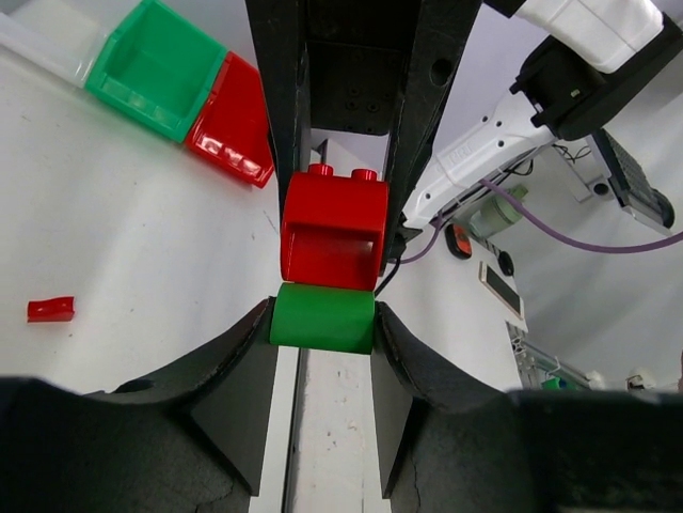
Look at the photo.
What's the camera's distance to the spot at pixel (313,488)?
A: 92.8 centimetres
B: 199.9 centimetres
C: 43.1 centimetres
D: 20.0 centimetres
C

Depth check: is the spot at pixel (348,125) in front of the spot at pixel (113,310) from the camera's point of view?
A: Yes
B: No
A

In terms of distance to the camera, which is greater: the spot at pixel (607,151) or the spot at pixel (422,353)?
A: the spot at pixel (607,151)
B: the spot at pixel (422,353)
A

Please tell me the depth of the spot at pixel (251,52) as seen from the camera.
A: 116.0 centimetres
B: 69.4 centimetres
B

